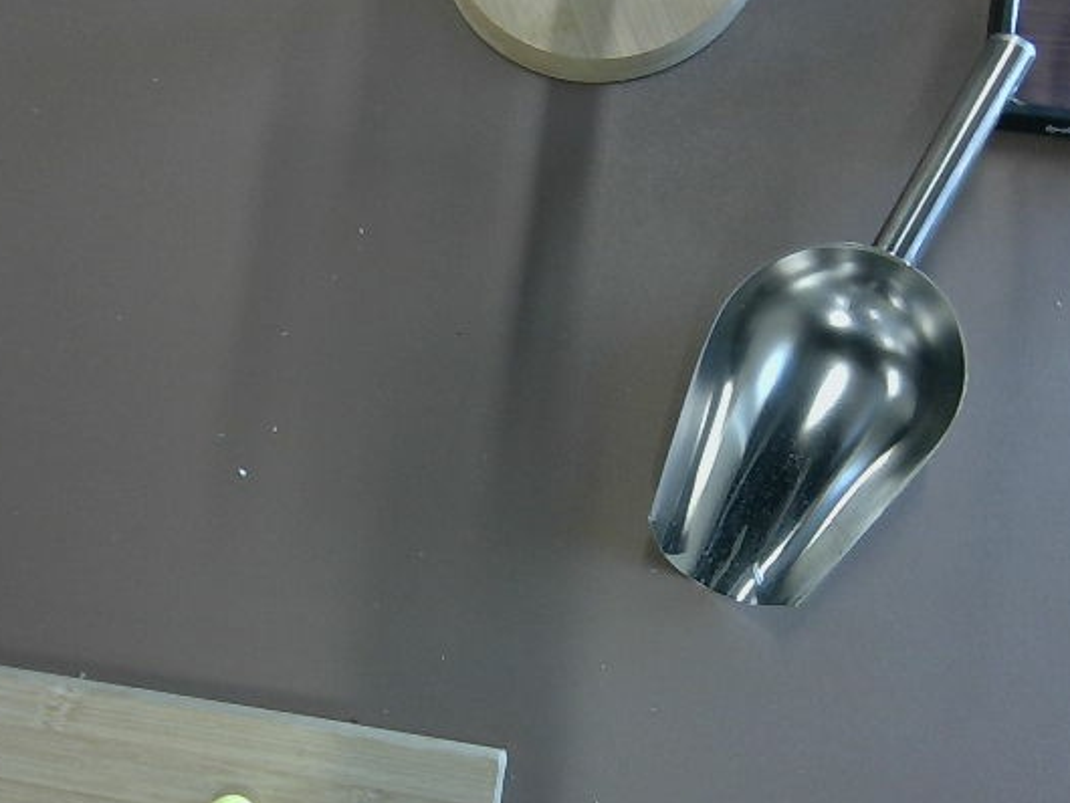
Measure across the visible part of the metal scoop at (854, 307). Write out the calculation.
Real size ≈ 8.3 cm
Edge pixels: (794, 254), (960, 399)
Size in the image = √((960 - 794)² + (399 - 254)²) = 220 px
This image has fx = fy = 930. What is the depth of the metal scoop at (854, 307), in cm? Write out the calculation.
Distance from the camera = focal length · real size / size in the image = 930 · 8.3 / 220 = 35.1 cm
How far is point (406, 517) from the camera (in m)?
0.403
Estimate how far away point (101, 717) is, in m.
0.386
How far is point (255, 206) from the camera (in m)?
0.425
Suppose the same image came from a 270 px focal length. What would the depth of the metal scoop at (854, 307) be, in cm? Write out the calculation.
Distance from the camera = focal length · real size / size in the image = 270 · 8.3 / 220 = 10.2 cm
